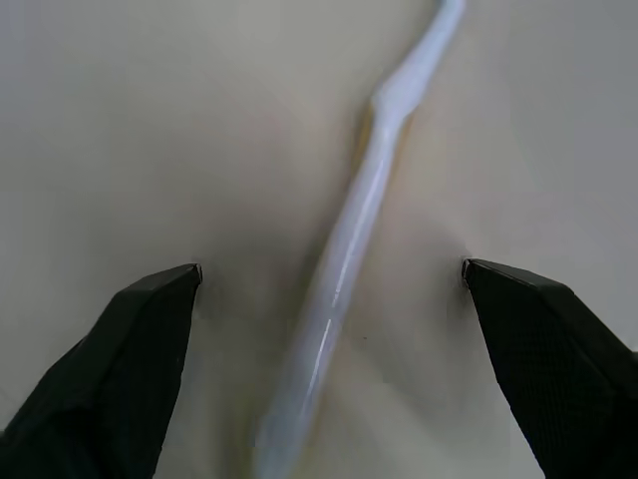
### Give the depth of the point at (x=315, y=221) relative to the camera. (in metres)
0.102 metres

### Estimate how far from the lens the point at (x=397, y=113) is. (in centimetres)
9.9 centimetres

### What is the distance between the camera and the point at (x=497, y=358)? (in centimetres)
8.7 centimetres

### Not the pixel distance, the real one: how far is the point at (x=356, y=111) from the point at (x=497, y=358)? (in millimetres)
69 millimetres

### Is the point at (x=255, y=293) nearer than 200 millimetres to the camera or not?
yes

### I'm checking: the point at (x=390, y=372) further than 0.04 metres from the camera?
yes

